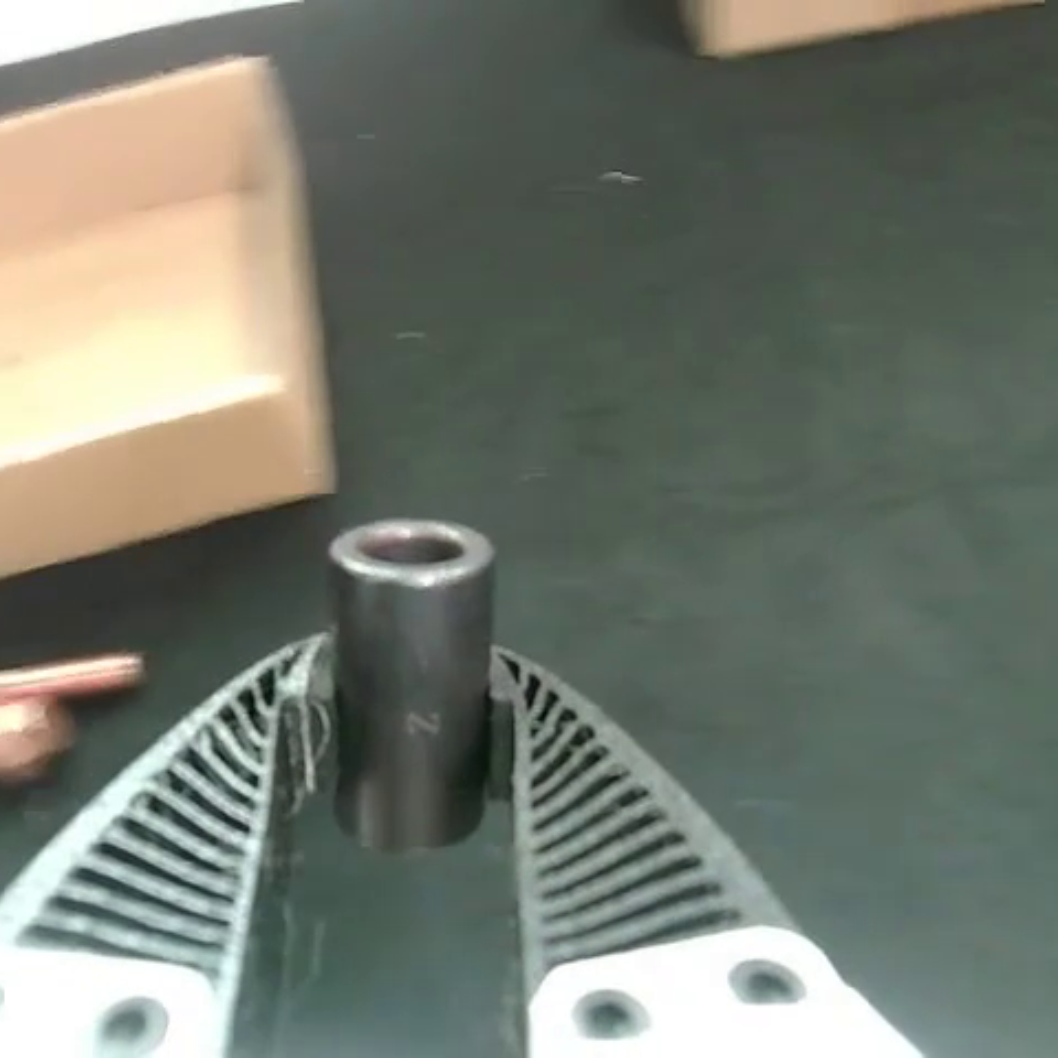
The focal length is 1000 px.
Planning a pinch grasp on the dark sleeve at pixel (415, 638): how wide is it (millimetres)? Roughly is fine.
18 mm

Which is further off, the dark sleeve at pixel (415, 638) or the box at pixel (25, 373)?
The box

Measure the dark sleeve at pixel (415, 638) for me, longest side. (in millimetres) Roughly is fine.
40 mm

